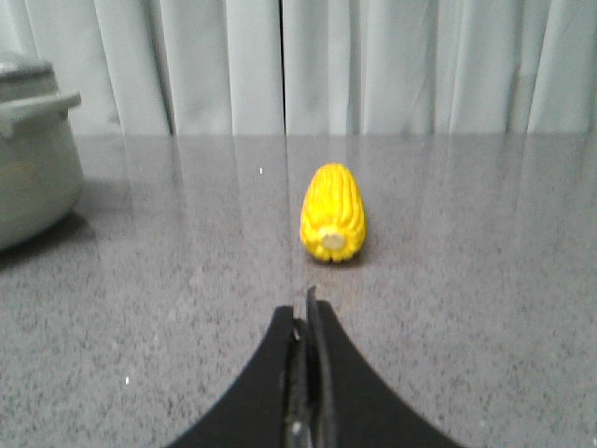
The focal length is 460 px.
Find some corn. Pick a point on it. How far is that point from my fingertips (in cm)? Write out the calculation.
Where the fingertips would meet: at (307, 339), depth ~ 11.7 cm
Corn: at (333, 213), depth ~ 34.2 cm
Ahead = object depth - fingertip depth = 34.2 - 11.7 = 22.5 cm
Right of the fingertips ~ 2.5 cm
Down from the fingertips ~ -3.2 cm
Straight-line distance = sqrt(ahead**2 + right**2 + down**2) = sqrt(22.5**2 + 2.5**2 + (-3.2)**2) = 22.9 cm
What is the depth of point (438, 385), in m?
0.236
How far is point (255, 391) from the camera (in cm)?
7.6
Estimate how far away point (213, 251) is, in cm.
38.3
